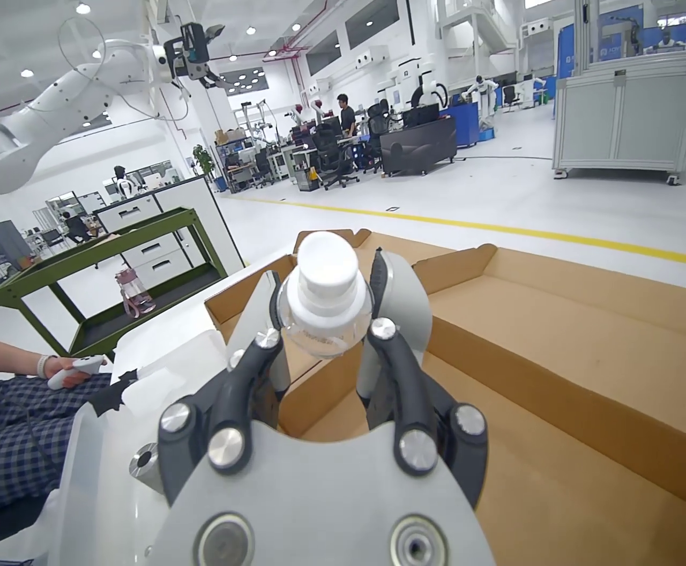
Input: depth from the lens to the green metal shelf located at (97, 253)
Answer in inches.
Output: 34.0 inches.
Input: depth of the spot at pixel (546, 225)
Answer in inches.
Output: 65.4 inches.
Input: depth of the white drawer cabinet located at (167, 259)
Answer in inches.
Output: 75.2 inches.
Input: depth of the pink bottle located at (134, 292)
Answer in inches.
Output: 45.2 inches.
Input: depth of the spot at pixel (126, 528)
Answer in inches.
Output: 10.4 inches.
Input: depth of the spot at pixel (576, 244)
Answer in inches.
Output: 55.1 inches.
